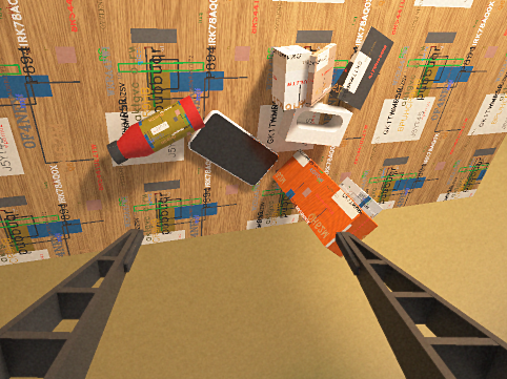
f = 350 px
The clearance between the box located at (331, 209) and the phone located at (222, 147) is 1.9 cm.
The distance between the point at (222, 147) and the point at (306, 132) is 12.7 cm.
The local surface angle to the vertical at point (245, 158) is 90 deg.
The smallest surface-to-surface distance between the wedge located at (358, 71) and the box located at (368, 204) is 13.8 cm.
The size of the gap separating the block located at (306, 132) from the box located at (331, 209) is 2.2 cm.
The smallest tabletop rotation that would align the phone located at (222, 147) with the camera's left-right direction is 43 deg.
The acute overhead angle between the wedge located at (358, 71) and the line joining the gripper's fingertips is 62 deg.
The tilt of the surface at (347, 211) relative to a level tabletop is 90 deg.
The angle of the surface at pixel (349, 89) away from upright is 78 deg.
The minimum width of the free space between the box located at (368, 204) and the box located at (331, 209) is 8.2 cm.
